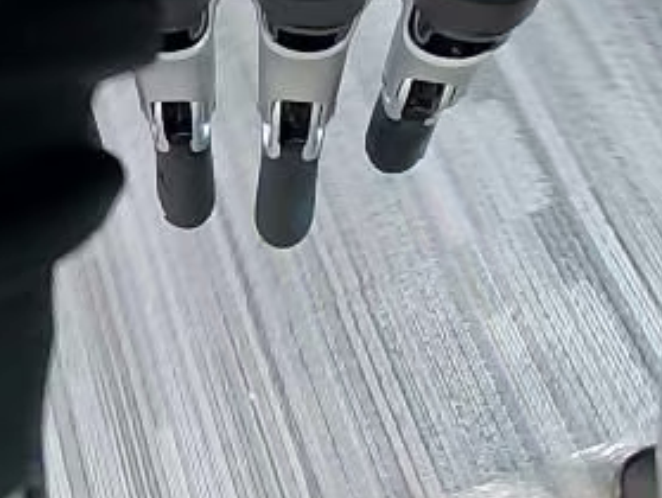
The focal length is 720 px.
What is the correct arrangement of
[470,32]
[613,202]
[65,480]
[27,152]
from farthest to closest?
[65,480], [613,202], [470,32], [27,152]

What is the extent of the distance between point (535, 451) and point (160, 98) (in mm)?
501

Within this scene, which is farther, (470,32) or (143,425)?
(143,425)

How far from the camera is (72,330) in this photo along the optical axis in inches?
28.43

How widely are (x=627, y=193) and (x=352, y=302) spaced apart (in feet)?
0.745

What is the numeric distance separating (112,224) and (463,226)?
1.172ft

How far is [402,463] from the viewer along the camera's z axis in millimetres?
588

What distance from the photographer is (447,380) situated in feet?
1.940

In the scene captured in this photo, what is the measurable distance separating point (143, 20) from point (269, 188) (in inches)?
4.32

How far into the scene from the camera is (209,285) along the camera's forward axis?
2.230 ft

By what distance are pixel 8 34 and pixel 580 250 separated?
571 millimetres

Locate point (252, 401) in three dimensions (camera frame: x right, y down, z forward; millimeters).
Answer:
(-71, 139, 641)

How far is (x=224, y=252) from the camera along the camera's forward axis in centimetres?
68.1

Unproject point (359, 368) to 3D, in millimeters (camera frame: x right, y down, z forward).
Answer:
(22, 102, 616)

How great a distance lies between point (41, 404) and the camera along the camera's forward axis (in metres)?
0.068

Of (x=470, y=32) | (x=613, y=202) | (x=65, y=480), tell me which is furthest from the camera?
(x=65, y=480)

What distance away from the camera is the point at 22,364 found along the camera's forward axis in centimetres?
6.3

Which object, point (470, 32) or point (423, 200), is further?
point (423, 200)

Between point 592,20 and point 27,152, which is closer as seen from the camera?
point 27,152

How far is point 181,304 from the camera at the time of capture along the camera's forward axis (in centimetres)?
68.5

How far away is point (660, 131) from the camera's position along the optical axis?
0.580 meters

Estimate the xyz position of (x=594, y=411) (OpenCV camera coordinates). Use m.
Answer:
(0.188, 0.119, 0.555)

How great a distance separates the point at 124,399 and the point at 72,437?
0.072 meters
